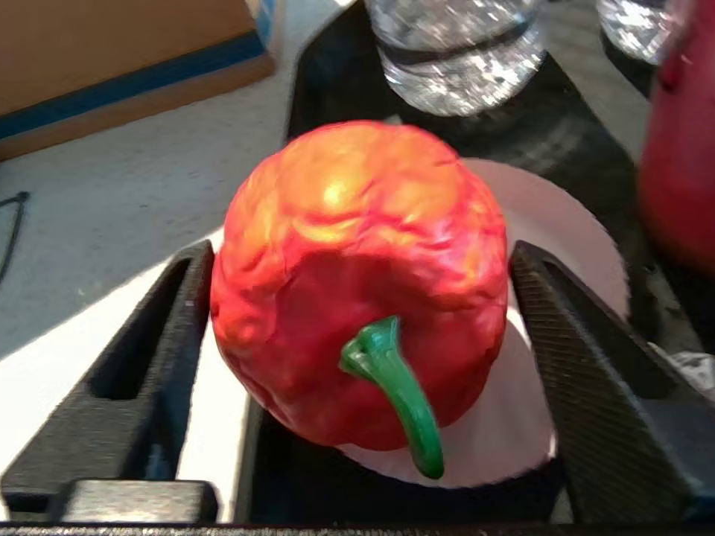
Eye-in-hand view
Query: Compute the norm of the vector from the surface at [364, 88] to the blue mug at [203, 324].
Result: Not in the image.
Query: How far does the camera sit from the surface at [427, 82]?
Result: 9.0 in.
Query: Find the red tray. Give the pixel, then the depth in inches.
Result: Not in view.
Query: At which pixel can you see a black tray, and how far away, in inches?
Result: [561, 126], 8.7 in
